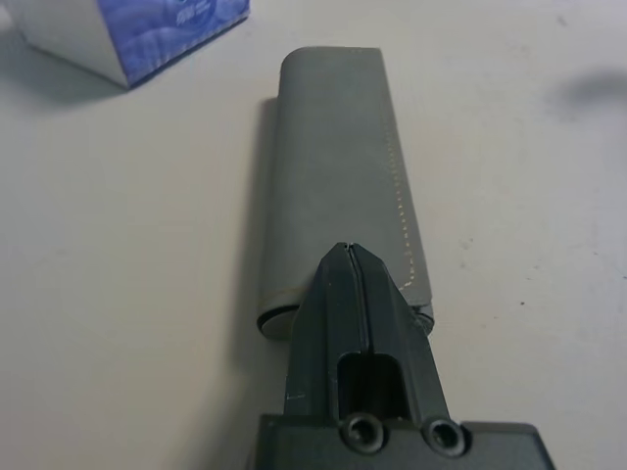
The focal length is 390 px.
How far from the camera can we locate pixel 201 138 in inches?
8.24

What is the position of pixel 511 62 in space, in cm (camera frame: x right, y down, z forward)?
(14.5, -12.7, 27.8)

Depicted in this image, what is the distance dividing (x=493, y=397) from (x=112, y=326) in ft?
0.463

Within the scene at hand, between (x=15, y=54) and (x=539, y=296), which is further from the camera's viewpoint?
(x=15, y=54)

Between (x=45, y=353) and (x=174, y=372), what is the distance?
0.048 metres

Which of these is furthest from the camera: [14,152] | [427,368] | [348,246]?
[14,152]

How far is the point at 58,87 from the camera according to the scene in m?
0.232

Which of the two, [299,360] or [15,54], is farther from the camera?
[15,54]

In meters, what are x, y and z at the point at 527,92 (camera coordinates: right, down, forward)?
(0.143, -0.096, 0.254)

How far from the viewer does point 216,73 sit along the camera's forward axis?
248 millimetres

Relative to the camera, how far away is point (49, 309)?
0.147 metres

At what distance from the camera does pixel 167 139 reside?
20.9 centimetres

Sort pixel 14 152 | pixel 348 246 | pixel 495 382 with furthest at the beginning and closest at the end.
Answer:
pixel 14 152
pixel 495 382
pixel 348 246

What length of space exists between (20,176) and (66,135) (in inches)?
1.32

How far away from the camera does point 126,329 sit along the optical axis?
0.471 ft

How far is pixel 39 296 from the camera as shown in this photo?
0.150 metres

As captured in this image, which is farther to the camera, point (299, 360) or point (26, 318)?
point (26, 318)

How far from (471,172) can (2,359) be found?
0.220 metres

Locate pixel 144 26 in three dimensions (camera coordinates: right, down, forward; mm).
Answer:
(-96, -120, 218)

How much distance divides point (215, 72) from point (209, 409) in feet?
0.674

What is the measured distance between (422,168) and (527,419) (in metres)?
0.124

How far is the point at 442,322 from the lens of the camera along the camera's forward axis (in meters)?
0.151

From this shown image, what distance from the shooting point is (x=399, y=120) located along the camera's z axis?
228 millimetres
